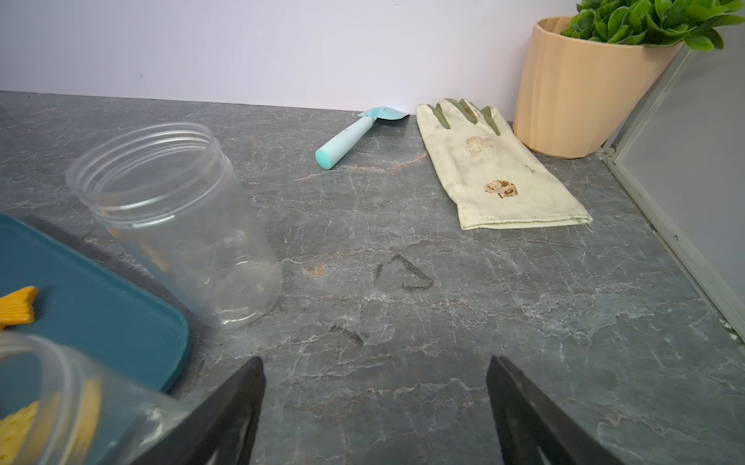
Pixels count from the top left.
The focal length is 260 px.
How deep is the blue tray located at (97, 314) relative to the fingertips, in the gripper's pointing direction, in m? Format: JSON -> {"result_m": 0.089}
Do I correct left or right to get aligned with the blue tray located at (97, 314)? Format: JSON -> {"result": "left"}
